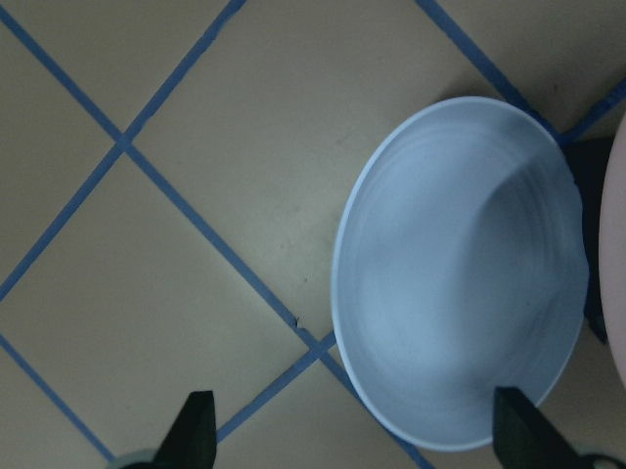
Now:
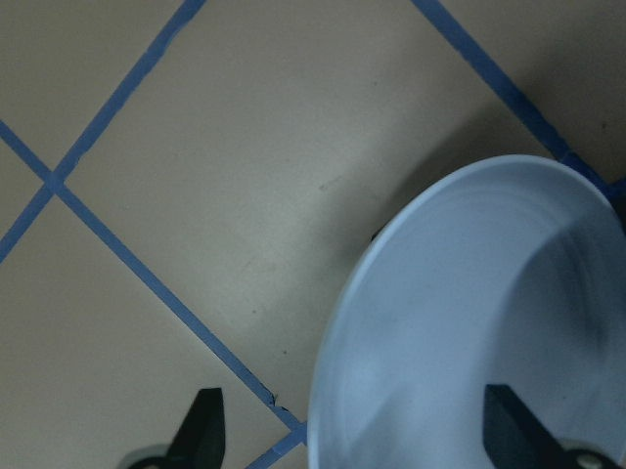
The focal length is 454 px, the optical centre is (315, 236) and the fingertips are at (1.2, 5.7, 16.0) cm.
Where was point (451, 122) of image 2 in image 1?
[439, 87]
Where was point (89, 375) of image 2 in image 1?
[146, 304]
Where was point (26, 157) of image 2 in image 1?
[102, 122]
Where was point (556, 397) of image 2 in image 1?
[521, 303]
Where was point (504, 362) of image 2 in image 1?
[476, 272]
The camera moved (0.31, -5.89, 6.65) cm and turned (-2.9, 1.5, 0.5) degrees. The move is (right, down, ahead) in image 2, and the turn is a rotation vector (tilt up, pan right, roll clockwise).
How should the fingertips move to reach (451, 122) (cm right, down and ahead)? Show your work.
Match in image 1: (439, 87)
Lens distortion: small
Without the rotation = (439, 87) rotated by (2.9, -1.5, -0.5) degrees = (427, 61)
Parallax in y = 61 - 122 = -61 px
Pixels from centre = 61 - 236 = -175 px
Depth = (focal length × move down - pixels from centre × move ahead) / parallax = (454 × (-5.89) - (-175) × 6.65) / (-61) = (-2674.06 - (-1163.75)) / (-61) = -1510.31 / (-61) = 24.8 cm
Right of the camera = (x - centre x) × depth / focal length = (451 - 315) × 24.8 / 454 = 7.4 cm
Down from the camera = (y - centre y) × depth / focal length = (122 - 236) × 24.8 / 454 = -6.2 cm
Offset = (right, down, depth) - fingertips = (7.4, -6.2, 24.8) - (1.2, 5.7, 16.0) = (6.2, -11.9, 8.8) cm
Between the fingers? no
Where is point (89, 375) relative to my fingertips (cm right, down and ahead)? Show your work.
Match in image 1: (146, 304)
Lens distortion: small
Without the rotation = (146, 304) rotated by (2.9, -1.5, -0.5) degrees = (134, 283)
Parallax in y = 283 - 375 = -92 px
Pixels from centre = 283 - 236 = 47 px
Depth = (focal length × move down - pixels from centre × move ahead) / parallax = (454 × (-5.89) - 47 × 6.65) / (-92) = (-2674.06 - 312.55) / (-92) = -2986.61 / (-92) = 32.5 cm
Right of the camera = (x - centre x) × depth / focal length = (89 - 315) × 32.5 / 454 = -16.2 cm
Down from the camera = (y - centre y) × depth / focal length = (375 - 236) × 32.5 / 454 = 10.0 cm
Offset = (right, down, depth) - fingertips = (-16.2, 10.0, 32.5) - (1.2, 5.7, 16.0) = (-17.4, 4.3, 16.5) cm
Between the fingers? no
